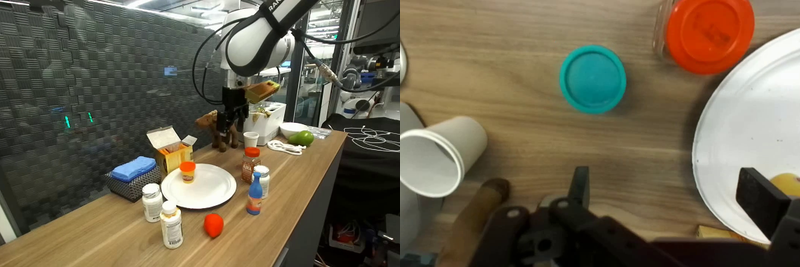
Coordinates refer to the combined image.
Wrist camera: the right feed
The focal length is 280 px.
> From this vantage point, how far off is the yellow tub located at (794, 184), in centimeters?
~25.9 cm.
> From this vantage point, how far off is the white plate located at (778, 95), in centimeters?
~25.3 cm.
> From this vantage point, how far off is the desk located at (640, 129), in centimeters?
~27.7 cm.
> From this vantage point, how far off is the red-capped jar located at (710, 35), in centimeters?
~14.1 cm.
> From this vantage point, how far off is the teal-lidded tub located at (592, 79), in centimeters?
~21.1 cm.
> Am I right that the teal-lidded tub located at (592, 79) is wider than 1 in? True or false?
True.
